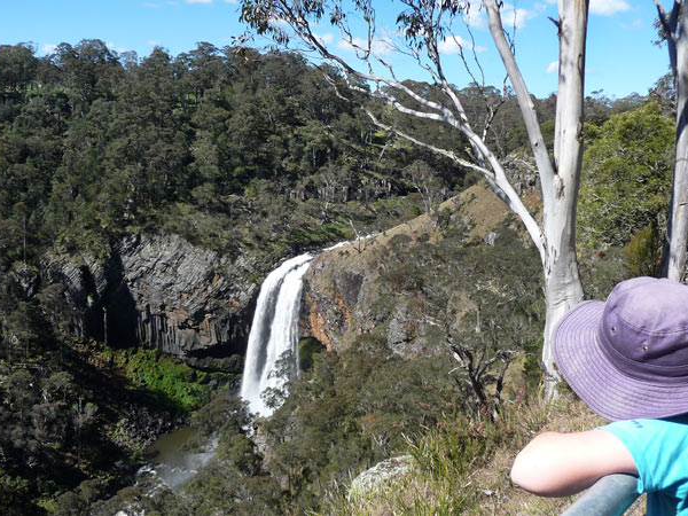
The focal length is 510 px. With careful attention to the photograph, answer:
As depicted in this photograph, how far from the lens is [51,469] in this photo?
21.6 m

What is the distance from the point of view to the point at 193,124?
44.1 m

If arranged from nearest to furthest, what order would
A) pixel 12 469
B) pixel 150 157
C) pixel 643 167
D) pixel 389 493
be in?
pixel 389 493
pixel 643 167
pixel 12 469
pixel 150 157

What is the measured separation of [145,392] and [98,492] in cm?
871

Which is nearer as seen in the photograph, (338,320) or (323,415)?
(323,415)

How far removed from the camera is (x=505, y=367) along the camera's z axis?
10006 mm

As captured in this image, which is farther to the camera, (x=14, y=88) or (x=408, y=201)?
(x=14, y=88)

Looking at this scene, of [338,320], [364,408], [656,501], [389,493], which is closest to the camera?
[656,501]

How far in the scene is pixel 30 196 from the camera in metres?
33.6

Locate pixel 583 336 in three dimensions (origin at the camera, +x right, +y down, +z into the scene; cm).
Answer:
(57, 19, 120)

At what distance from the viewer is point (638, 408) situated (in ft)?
3.32

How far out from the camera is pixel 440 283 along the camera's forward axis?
18.7 m

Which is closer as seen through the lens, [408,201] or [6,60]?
[408,201]

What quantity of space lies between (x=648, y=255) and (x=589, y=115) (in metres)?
25.8

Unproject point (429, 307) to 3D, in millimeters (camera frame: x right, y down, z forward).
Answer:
(3129, 1818, 18580)

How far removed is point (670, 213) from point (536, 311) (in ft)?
38.7

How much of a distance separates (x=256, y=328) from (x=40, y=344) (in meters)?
10.6

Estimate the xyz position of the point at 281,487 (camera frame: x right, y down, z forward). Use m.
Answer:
(-1.94, 7.22, 16.29)

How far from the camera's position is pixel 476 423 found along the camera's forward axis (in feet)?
13.0

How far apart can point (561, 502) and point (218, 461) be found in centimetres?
1797

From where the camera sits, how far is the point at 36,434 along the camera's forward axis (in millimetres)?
21793

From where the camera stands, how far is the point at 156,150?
1388 inches

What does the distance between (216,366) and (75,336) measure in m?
7.78
